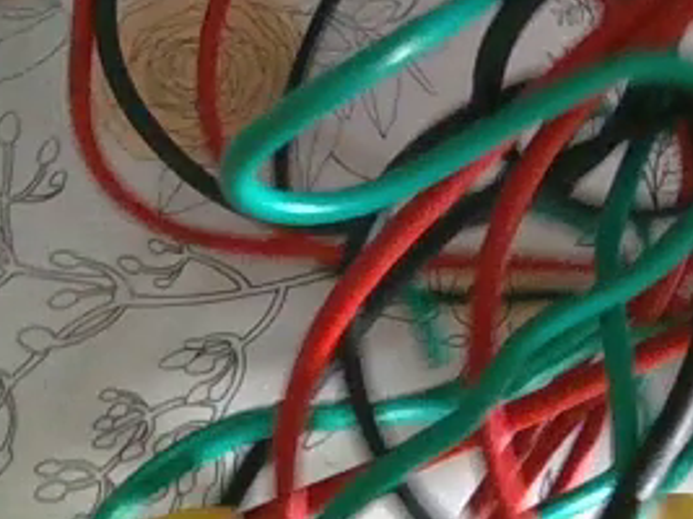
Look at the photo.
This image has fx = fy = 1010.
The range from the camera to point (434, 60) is 0.184m.
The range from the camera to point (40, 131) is 0.178m.
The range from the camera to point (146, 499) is 0.160m.
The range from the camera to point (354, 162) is 0.178m.
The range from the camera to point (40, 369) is 0.167m.
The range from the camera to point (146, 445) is 0.164m.
